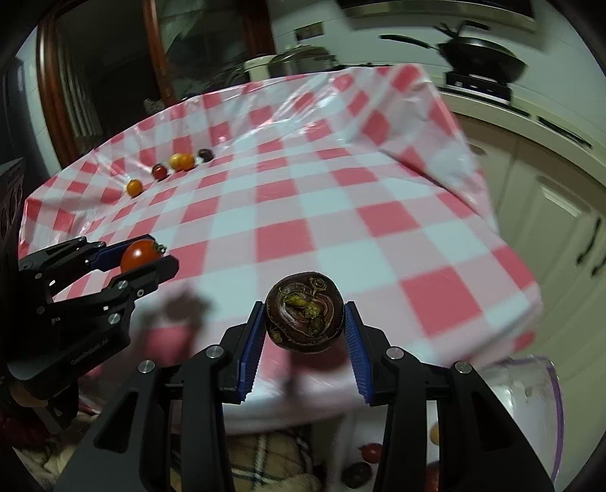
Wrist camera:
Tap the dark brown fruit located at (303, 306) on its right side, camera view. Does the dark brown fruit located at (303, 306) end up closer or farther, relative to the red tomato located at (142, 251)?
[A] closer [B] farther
[A]
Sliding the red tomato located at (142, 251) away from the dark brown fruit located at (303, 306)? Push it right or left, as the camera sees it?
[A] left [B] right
[A]
